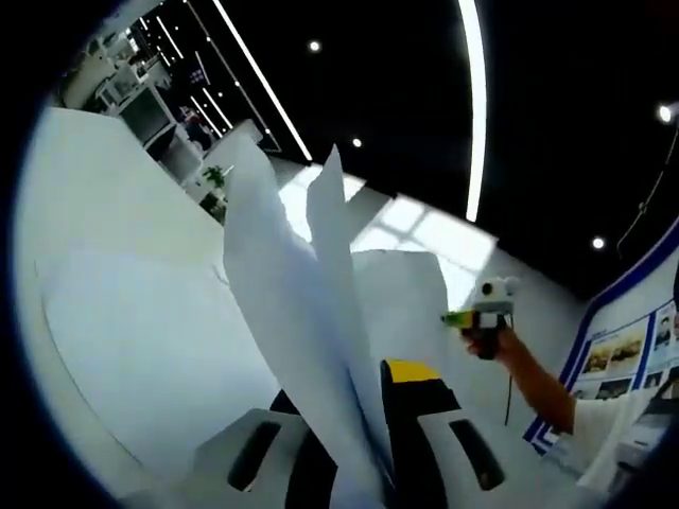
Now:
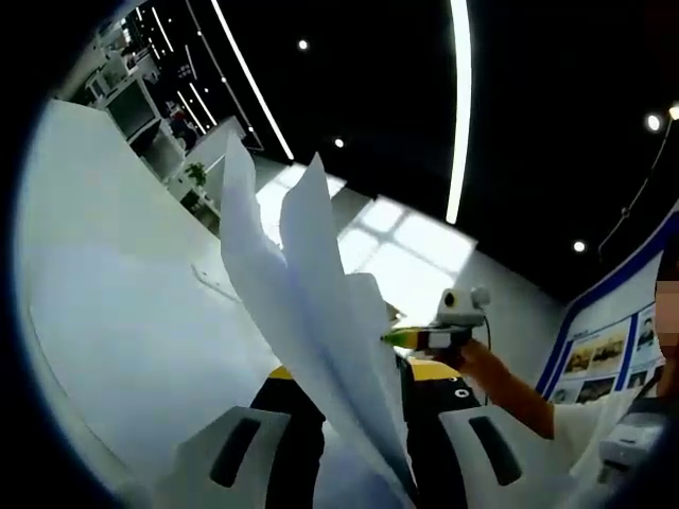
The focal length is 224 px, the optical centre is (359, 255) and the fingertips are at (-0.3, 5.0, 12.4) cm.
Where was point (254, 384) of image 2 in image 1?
[273, 386]
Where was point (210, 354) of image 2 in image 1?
[230, 357]
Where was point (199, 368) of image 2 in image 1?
[219, 371]
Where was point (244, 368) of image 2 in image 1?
[263, 370]
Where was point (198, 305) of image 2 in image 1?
[217, 308]
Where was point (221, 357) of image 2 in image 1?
[240, 361]
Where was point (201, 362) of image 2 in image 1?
[221, 365]
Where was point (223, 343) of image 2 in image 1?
[243, 345]
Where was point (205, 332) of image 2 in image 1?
[225, 334]
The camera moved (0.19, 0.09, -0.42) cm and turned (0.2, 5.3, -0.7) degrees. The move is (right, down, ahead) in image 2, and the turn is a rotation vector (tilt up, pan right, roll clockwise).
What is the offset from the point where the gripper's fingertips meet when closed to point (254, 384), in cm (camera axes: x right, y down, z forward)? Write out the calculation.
Match in image 1: (273, 386)
Lens distortion: too large to triangulate
Depth by eye ≈ 18.1 cm
Right of the camera ≈ -10.7 cm
Down from the camera ≈ 13.1 cm
Offset = (right, down, depth) - fingertips = (-10.7, 13.1, 18.1) - (-0.3, 5.0, 12.4) = (-10.4, 8.1, 5.7) cm
Is that point where the fingertips would close? no
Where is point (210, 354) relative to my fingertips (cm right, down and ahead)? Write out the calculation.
Match in image 1: (230, 357)
Lens distortion: too large to triangulate
Depth by eye ≈ 16.3 cm
Right of the camera ≈ -14.3 cm
Down from the camera ≈ 9.5 cm
Offset = (right, down, depth) - fingertips = (-14.3, 9.5, 16.3) - (-0.3, 5.0, 12.4) = (-14.0, 4.5, 3.9) cm
Is that point where the fingertips would close? no
